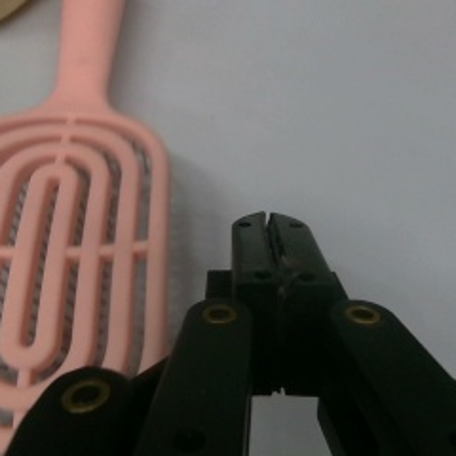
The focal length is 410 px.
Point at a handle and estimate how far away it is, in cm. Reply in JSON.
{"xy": [90, 23], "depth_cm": 16.7}
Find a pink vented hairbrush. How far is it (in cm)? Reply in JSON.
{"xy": [23, 291], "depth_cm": 11.2}
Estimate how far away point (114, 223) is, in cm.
12.7
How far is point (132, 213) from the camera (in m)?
0.124
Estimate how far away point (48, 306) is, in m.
0.111
